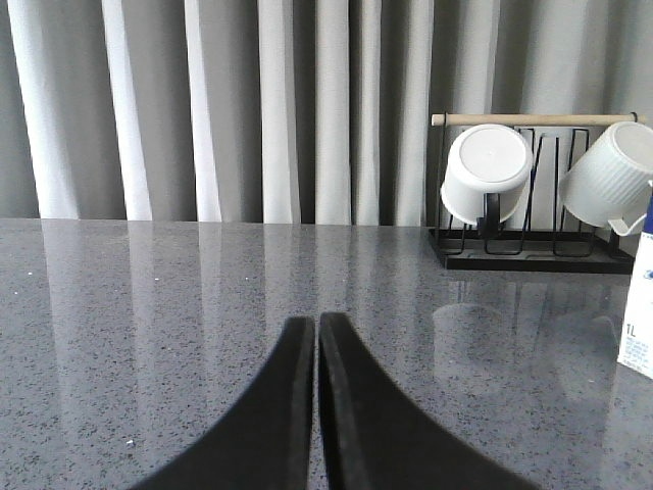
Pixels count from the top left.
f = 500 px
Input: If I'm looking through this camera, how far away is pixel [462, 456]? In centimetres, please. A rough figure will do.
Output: 6 centimetres
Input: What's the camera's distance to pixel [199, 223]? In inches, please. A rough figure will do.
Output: 31 inches
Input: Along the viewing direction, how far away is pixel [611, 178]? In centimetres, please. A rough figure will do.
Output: 54 centimetres
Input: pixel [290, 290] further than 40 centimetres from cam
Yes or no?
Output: Yes
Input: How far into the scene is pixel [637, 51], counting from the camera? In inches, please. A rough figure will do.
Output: 28 inches
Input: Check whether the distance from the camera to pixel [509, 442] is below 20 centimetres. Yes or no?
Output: No
